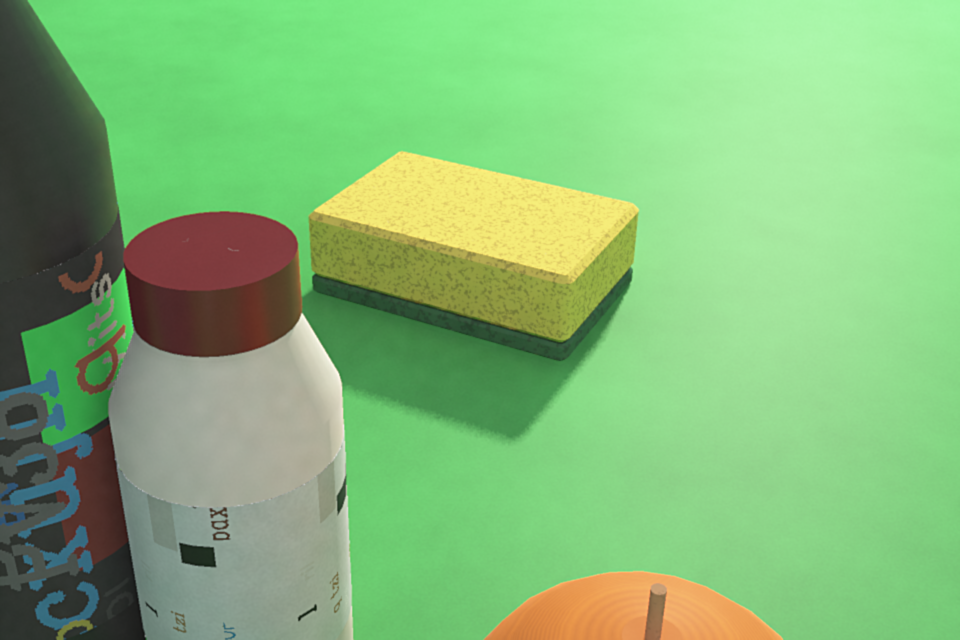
As far as I can tell, the surface at (x=9, y=452) is 22.1 centimeters from the camera.
Of the sponge at (x=475, y=252) and the bottle at (x=230, y=438), the camera is farther from the sponge.
Of the surface at (x=122, y=319) and the surface at (x=177, y=287), the lower depth value goes to the surface at (x=177, y=287).
The camera's distance to the surface at (x=161, y=471) comes out to 21.3 centimeters.
The surface at (x=531, y=352) has a depth from the camera of 36.9 centimeters.
